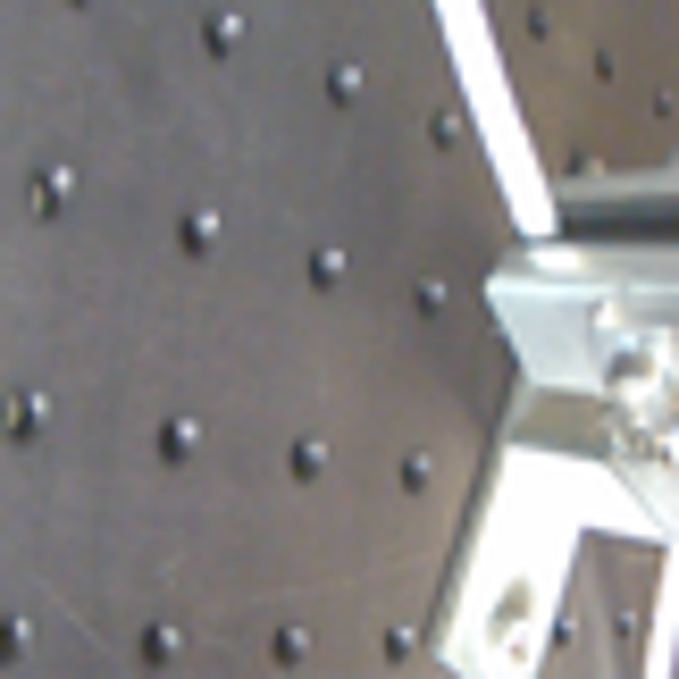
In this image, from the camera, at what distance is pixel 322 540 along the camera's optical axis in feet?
0.49

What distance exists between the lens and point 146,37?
0.13 meters

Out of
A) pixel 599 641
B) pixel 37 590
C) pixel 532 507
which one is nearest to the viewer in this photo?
pixel 37 590

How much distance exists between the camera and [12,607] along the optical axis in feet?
0.39

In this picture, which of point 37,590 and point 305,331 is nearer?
point 37,590

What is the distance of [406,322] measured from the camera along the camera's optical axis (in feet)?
0.53

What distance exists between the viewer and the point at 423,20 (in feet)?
0.53

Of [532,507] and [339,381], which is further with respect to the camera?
[532,507]

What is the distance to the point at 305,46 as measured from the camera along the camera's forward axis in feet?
0.48

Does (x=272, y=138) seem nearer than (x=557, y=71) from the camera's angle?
Yes

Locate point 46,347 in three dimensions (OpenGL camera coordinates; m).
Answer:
(-0.042, -0.001, -0.121)

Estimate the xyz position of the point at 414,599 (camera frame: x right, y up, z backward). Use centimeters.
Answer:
(1.4, -3.7, -16.3)

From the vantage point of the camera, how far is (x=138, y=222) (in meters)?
0.13

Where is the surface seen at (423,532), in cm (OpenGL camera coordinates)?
(1.6, -2.7, -16.4)

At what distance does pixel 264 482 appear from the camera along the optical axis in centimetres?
14.3

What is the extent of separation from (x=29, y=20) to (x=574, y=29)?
0.12 metres

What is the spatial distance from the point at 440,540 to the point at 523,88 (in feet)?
0.24

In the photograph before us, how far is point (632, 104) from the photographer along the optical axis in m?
0.20

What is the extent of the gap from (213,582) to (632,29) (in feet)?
0.47

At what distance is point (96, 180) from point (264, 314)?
33 mm

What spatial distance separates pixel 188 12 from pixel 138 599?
69 mm

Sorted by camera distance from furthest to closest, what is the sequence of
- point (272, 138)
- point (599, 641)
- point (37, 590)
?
point (599, 641) → point (272, 138) → point (37, 590)

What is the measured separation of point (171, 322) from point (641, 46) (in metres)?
0.13
